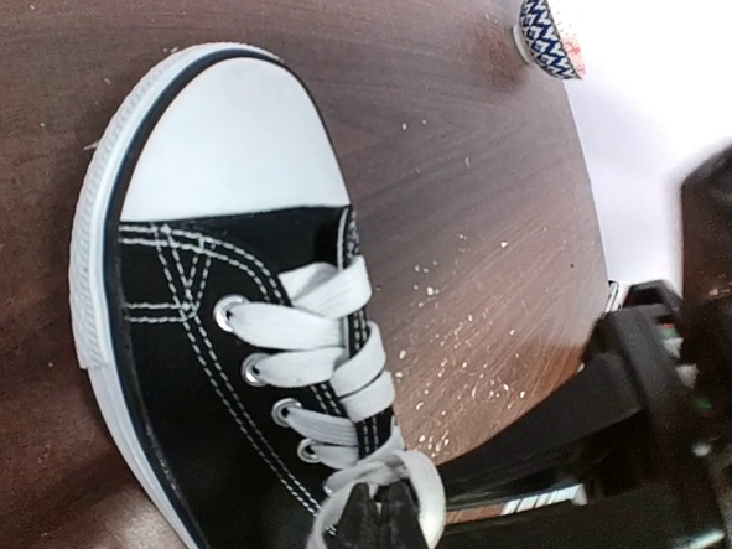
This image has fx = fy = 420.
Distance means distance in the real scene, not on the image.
Distance between the point at (152,367) and the point at (124,79) please Answer: 3.7in
Let me check the distance from the point at (203,407) to the point at (515,192). Answer: 11.8in
Please tell me the depth of the point at (124,79) as seen from the camera. Answer: 4.4in
